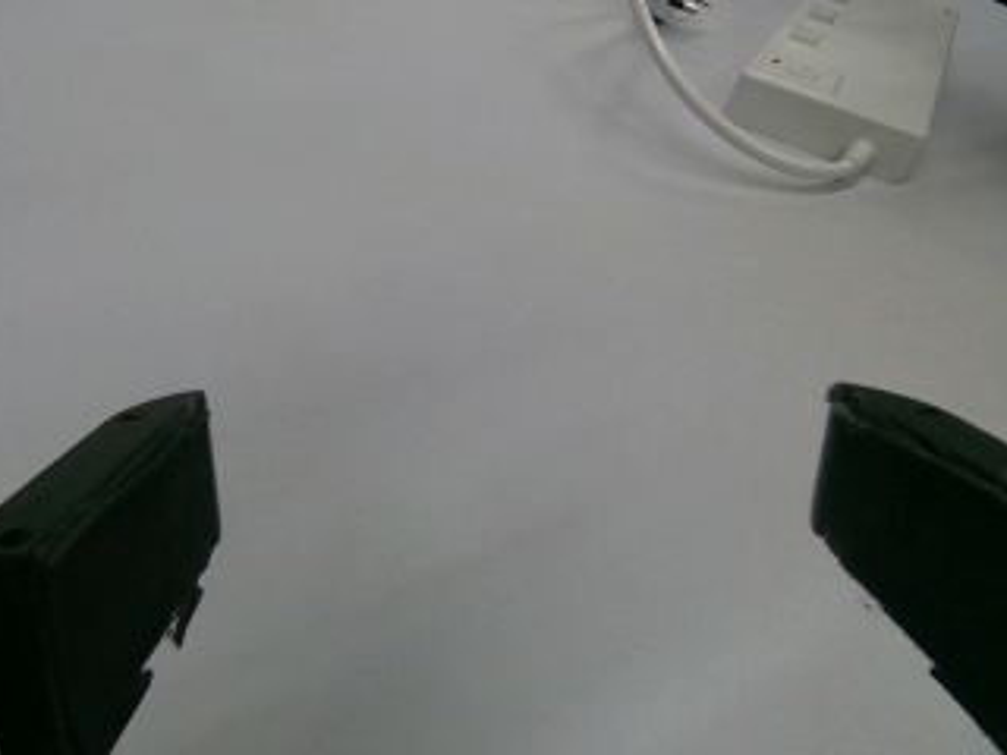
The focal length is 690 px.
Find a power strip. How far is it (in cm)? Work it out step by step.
Pixel: (838, 83)
Edges: (771, 41), (935, 98)
Size in the image = √((935 - 771)² + (98 - 41)²) = 174 px
Physical size ≈ 8.2 cm
Distance = focal length · physical size / size in the image = 690 · 8.2 / 174 = 32.5 cm
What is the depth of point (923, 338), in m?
0.24
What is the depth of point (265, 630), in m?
0.15
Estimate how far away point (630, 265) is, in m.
0.25
